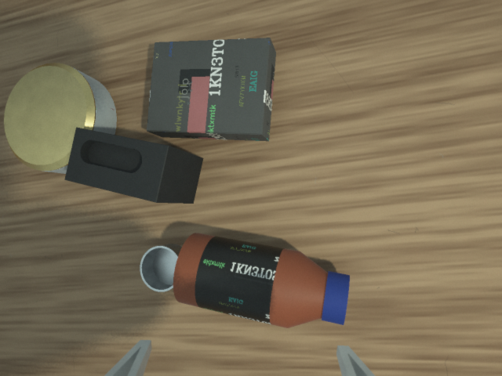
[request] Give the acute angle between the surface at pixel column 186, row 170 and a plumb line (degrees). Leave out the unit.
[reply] 0
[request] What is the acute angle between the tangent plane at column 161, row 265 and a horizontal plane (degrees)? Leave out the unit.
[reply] 0
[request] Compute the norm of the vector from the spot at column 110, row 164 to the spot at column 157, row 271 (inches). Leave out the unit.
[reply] 3.6
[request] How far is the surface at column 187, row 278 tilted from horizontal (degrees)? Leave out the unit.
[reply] 3
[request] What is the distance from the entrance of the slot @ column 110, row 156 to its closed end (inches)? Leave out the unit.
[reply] 0.3
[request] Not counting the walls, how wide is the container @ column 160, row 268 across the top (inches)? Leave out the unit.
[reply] 1.2
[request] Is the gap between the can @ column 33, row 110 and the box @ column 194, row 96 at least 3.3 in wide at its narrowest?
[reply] No
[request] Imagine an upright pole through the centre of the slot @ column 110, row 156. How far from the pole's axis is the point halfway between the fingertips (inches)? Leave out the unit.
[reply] 5.4
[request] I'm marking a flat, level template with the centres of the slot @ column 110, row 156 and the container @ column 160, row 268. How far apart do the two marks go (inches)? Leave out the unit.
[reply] 3.1
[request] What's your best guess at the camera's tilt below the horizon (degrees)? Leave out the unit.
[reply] 75
